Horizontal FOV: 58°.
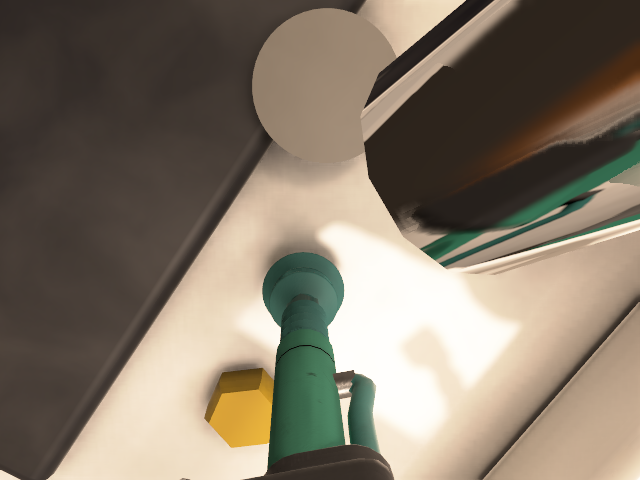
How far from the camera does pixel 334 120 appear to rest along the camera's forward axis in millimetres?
203

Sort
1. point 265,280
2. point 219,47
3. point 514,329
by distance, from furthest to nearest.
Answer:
point 514,329
point 265,280
point 219,47

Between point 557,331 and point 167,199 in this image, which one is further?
point 557,331

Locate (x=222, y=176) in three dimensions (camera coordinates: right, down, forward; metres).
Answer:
(-0.036, -0.023, 0.211)

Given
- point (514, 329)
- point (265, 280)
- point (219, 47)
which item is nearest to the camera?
point (219, 47)

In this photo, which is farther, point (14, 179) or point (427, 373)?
point (427, 373)

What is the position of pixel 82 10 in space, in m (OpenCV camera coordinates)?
(-0.080, -0.077, 0.193)

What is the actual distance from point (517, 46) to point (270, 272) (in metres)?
0.186

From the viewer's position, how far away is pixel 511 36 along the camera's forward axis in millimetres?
46

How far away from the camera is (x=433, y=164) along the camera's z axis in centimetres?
5.4

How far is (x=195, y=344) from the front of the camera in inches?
9.79

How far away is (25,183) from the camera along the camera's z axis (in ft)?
0.685

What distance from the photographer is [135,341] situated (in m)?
0.231

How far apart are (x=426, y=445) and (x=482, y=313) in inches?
2.73

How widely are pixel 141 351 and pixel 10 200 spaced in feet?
0.268

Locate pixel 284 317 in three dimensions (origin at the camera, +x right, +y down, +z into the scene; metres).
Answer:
(-0.012, 0.026, 0.196)

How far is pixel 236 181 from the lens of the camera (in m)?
0.213

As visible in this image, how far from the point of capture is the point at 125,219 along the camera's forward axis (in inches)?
8.42

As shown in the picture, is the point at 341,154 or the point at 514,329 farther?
the point at 514,329

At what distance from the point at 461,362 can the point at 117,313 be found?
148 millimetres

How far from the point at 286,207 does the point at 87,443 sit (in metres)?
0.142

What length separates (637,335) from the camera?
0.234m

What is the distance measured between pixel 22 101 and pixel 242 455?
6.89 inches
